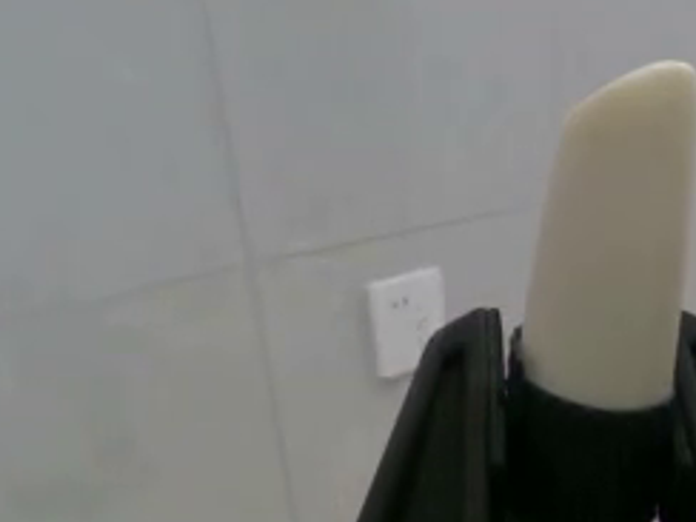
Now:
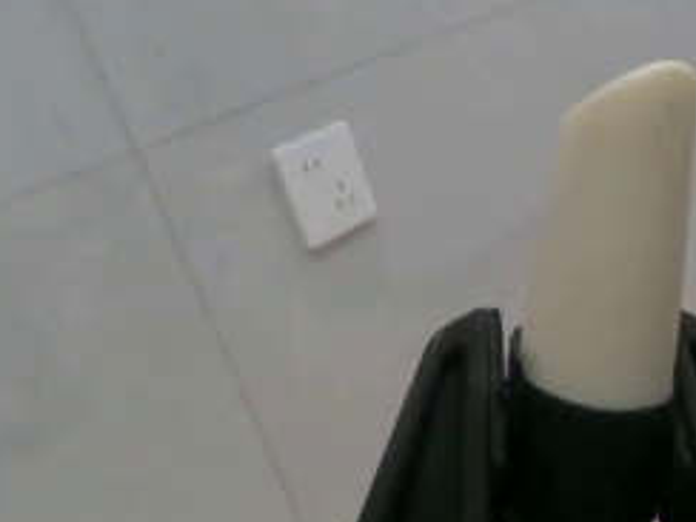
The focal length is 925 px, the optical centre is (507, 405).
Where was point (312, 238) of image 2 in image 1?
[385, 368]
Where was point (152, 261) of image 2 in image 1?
[239, 364]
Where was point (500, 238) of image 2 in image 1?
hidden
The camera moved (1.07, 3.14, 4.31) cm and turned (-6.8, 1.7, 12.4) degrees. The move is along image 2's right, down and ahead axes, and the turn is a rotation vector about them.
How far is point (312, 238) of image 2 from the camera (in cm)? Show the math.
Match in image 1: (385, 368)
Lens distortion: small
Corrected for the turn = (385, 368) rotated by (6.8, -1.7, -12.4) degrees = (339, 288)
Disparity in y = 288 − 238 = 50 px
Pixels from centre = 288 − 405 = -117 px
Depth = (focal length × move down − pixels from centre × move ahead) / disparity = (925 × 3.14 − (-117) × 4.31) / 50 = (2904.5 − (-504.27)) / 50 = 3408.77 / 50 = 68.2 cm
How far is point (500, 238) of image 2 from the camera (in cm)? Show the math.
Match in image 1: hidden, so can't triangulate
Depth by eye ≈ 85.3 cm
